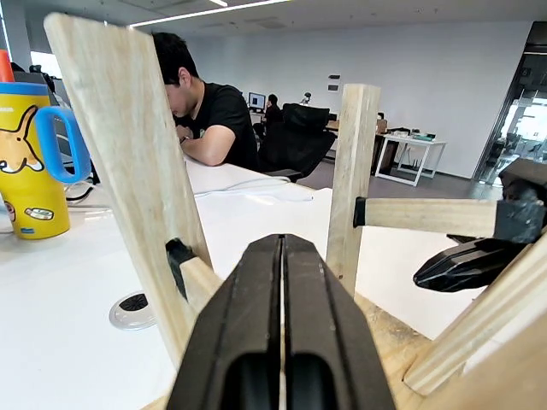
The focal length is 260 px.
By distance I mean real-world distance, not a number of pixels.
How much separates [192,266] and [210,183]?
619mm

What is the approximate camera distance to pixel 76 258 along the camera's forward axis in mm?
344

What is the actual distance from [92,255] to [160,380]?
230 millimetres

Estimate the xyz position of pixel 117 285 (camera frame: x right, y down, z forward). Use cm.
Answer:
(-18.8, 7.2, 30.2)

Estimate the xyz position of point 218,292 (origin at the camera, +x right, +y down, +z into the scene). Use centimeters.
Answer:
(-1.6, 1.8, 6.7)

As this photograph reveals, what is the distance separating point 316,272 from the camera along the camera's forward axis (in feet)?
0.231

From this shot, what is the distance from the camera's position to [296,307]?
6.1cm

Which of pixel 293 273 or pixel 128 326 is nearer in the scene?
pixel 293 273

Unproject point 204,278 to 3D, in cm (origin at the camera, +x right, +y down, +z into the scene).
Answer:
(-3.3, 2.4, 11.4)

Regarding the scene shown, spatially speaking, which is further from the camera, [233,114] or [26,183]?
[233,114]

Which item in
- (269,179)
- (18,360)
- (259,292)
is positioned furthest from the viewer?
(269,179)

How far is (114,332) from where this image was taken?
24.3 centimetres

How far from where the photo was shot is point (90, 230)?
0.416 metres

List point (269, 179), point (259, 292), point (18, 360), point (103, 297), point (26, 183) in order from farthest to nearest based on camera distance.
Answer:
point (269, 179) → point (26, 183) → point (103, 297) → point (18, 360) → point (259, 292)

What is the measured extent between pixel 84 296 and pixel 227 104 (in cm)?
83.8

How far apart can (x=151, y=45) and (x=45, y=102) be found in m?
0.351

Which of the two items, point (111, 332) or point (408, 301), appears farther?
point (408, 301)

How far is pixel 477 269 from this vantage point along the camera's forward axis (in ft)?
0.628

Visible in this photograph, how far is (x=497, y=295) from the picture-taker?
0.163 metres

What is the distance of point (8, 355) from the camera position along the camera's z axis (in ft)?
0.684

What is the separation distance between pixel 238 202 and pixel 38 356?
44.0cm

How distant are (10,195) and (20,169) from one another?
4.0 cm

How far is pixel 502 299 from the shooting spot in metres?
0.162
